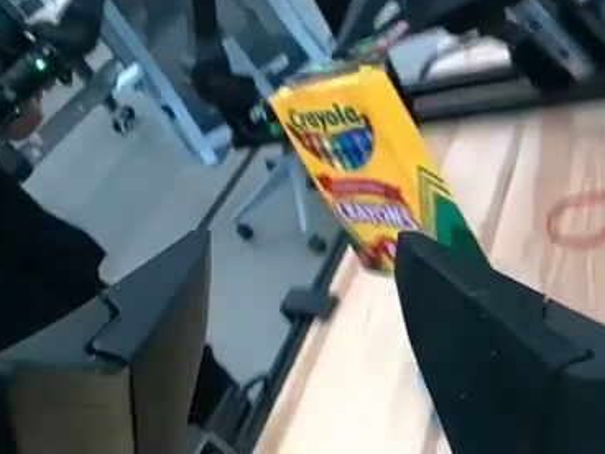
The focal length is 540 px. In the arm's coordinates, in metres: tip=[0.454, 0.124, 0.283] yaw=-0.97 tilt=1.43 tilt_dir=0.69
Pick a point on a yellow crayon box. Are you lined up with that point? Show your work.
Yellow crayon box: pixel (346, 122)
Spot straight below the gripper: below the image
Offset right in the image ≈ 0.012 m
Offset up in the image ≈ 0.099 m
Image right, in the arm's axes = (cos(yaw), sin(yaw)) = (cos(-0.97), sin(-0.97)) = (0.565, -0.825)
Image up, in the arm's axes = (-sin(yaw), cos(yaw)) = (0.825, 0.565)
Move = offset right × image right + offset up × image up = 0.012 × (0.565, -0.825) + 0.099 × (0.825, 0.565) = (0.088, 0.046) m
Target = tip + move = (0.454, 0.124) + (0.088, 0.046) = (0.542, 0.170) m
Length of the move = √(0.088² + 0.046²) = 0.099 m
Lined up (within 0.02 m)? 0.099 ≥ 0.02, so no
